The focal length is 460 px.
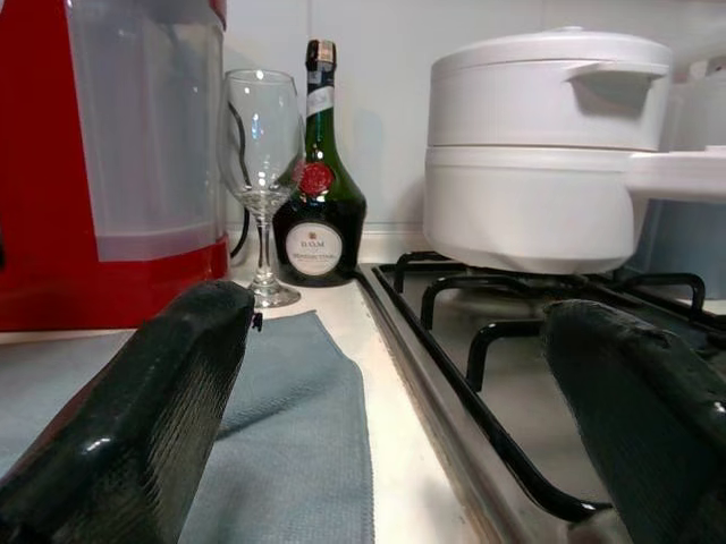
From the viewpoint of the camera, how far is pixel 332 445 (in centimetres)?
19.4

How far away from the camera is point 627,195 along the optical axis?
1.094ft

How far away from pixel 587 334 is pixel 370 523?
4.31 inches

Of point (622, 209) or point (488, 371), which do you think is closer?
point (488, 371)

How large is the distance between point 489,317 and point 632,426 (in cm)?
29.3

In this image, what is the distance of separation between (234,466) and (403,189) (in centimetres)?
43.5

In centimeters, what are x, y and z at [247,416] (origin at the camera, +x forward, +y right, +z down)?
(20.8, -5.3, 6.9)

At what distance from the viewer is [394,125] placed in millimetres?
546

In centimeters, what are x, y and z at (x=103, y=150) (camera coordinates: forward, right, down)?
(30.8, -17.6, -7.8)

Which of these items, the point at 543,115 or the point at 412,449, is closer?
the point at 412,449

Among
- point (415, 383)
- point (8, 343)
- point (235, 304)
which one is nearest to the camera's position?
point (235, 304)

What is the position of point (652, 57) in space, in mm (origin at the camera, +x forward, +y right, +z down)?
(313, 200, -144)

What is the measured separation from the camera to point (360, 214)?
18.55 inches

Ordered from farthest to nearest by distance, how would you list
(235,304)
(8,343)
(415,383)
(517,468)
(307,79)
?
1. (307,79)
2. (8,343)
3. (415,383)
4. (517,468)
5. (235,304)

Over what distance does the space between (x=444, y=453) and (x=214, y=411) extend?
0.476 feet

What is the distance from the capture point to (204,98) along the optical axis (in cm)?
35.9

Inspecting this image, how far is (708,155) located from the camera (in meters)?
0.301

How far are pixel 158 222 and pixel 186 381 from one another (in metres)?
0.301

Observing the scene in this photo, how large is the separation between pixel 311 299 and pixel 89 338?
0.605ft

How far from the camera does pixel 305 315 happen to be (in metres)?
0.372

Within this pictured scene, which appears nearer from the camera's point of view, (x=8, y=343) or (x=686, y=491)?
(x=686, y=491)

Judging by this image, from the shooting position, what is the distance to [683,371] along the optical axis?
66 mm

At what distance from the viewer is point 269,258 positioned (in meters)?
0.431
